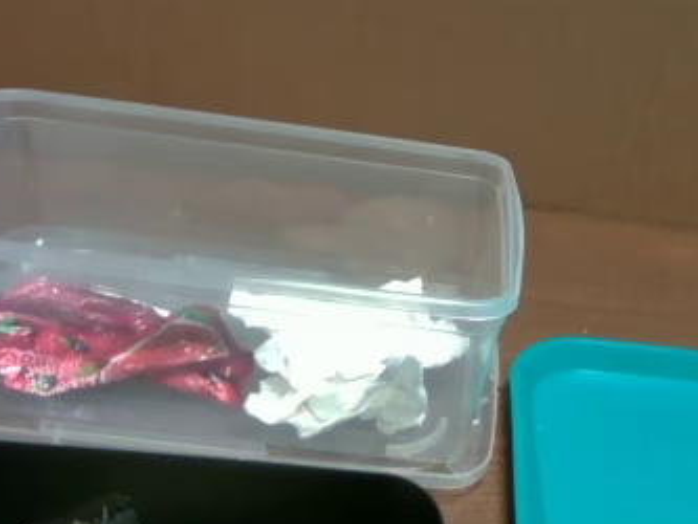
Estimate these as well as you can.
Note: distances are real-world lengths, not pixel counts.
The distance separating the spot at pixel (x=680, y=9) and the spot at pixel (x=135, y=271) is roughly 45.4cm.
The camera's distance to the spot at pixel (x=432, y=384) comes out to 30.4cm.
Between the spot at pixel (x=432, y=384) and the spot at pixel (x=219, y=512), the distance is 10.2cm.
